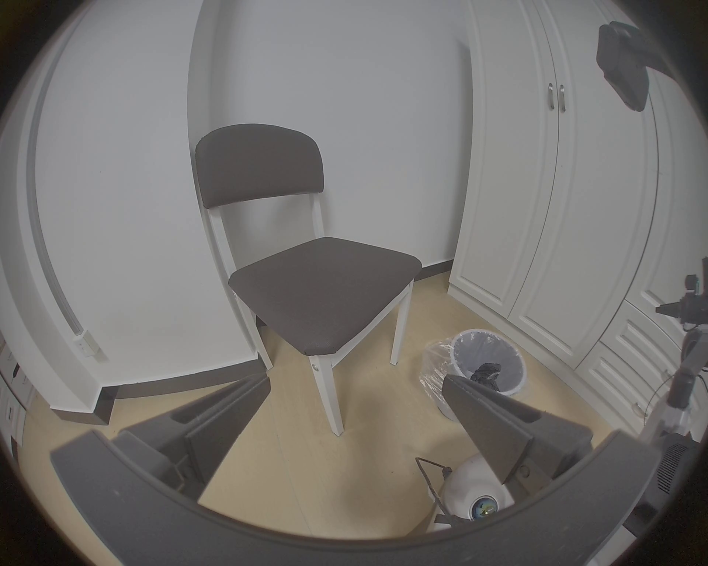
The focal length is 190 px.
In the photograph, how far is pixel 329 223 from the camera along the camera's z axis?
810mm

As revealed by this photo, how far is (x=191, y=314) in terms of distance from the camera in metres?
0.449

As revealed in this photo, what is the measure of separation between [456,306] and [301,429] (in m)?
0.972

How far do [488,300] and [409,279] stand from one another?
71.1cm

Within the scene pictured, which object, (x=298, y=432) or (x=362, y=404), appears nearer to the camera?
(x=298, y=432)

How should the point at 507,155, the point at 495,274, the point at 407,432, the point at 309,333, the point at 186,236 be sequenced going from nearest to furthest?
the point at 309,333 → the point at 186,236 → the point at 407,432 → the point at 507,155 → the point at 495,274

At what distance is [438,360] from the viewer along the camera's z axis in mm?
470

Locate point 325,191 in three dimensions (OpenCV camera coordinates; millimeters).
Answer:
(-116, -383, 735)

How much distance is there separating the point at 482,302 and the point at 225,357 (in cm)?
117.6

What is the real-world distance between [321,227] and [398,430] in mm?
730

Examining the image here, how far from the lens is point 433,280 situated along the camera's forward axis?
4.110 feet

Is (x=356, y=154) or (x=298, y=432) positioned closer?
(x=298, y=432)

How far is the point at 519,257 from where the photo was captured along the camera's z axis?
25.62 inches

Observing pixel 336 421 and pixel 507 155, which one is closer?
pixel 336 421

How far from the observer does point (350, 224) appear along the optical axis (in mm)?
858

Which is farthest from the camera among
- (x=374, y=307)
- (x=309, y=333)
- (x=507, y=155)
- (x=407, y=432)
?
(x=507, y=155)

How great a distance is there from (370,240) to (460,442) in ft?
2.976

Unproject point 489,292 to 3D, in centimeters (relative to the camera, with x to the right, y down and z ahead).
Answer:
(68.2, 4.4, 82.6)

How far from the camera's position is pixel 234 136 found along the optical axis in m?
0.340

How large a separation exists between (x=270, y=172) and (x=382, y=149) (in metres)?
0.551

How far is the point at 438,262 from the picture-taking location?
1275mm

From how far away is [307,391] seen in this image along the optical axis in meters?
0.610

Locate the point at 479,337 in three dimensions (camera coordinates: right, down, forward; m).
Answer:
(0.390, 0.167, 0.514)
